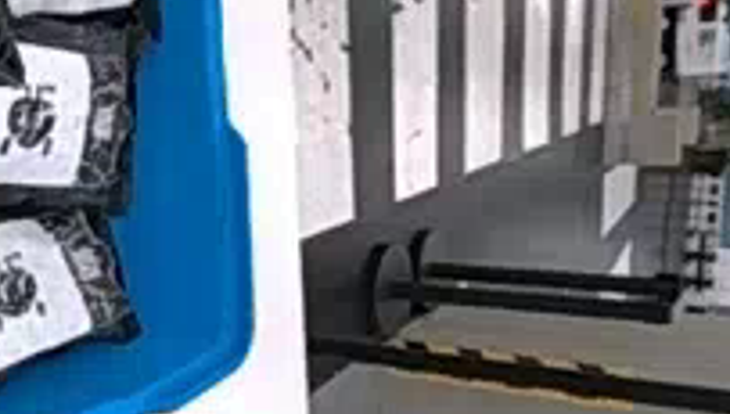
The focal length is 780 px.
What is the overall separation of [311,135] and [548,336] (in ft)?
3.640

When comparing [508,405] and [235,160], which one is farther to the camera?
[508,405]

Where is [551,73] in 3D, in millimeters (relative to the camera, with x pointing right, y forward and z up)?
(1053, 4649, 747)

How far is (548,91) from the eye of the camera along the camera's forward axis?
462.5 centimetres

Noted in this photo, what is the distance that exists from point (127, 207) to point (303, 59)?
5.806 feet

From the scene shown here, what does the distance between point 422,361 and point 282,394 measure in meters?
1.193

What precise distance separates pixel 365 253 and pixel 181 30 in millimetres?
2151

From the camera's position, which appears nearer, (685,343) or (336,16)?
(336,16)

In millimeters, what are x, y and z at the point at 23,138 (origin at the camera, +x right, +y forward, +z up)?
(-129, 288, 26)

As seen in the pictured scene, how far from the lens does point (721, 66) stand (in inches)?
346.65

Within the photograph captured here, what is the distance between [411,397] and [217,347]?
2.302 m

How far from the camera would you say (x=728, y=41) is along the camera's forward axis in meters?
8.951

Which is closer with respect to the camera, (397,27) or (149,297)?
(149,297)

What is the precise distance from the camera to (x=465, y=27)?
3258mm

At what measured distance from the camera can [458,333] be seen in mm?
2699

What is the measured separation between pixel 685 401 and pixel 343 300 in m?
1.112

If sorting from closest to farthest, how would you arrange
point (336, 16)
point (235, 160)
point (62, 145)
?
point (62, 145) → point (235, 160) → point (336, 16)

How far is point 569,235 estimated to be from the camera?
548.0cm

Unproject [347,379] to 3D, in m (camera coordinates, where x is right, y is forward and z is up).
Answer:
(-0.059, 2.398, -0.541)

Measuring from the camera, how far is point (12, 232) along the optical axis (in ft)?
1.008

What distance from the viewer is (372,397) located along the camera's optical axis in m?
2.571

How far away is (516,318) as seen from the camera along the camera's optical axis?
9.184 feet

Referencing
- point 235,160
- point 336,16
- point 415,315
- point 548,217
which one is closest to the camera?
point 235,160
